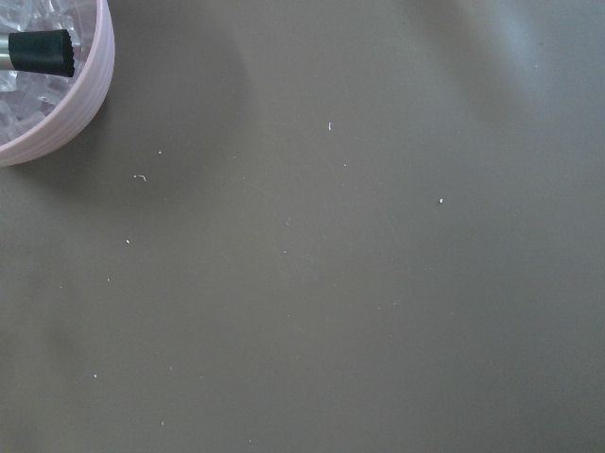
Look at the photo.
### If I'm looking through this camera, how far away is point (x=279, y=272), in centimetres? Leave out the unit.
36.5

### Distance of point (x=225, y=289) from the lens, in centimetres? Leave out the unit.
36.3

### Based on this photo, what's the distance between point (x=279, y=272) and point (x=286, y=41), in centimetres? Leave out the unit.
20.4

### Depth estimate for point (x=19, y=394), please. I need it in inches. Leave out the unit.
13.8

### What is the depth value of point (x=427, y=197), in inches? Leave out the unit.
14.7

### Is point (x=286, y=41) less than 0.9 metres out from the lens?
yes

